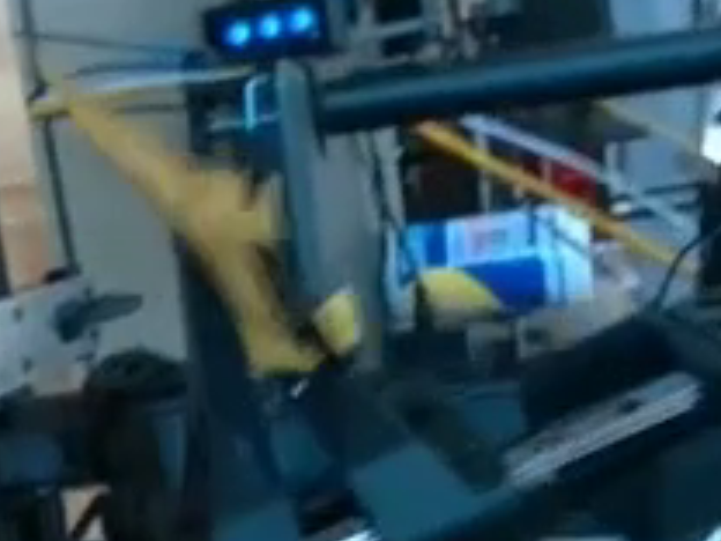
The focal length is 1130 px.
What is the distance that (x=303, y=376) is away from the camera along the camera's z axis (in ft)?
0.758

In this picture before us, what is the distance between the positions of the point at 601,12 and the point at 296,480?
198.21 inches

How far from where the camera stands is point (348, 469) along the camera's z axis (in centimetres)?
22.8

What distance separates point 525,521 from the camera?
23.7cm

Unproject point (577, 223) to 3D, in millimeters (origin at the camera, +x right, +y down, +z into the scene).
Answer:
(220, -45, 1265)

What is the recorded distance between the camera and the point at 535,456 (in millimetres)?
251

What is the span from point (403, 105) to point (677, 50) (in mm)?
208

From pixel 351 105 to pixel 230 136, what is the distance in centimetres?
10.8

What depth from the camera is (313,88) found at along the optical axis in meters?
0.977

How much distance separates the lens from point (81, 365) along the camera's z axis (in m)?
0.713

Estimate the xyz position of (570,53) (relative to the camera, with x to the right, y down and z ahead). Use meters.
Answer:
(0.157, -0.166, 0.951)

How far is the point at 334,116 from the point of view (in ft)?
3.254

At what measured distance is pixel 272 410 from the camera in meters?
0.234

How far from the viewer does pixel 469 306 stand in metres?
1.269

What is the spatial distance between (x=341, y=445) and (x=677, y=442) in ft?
0.249

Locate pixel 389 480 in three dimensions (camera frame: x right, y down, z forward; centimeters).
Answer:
(0.5, 4.2, 22.8)
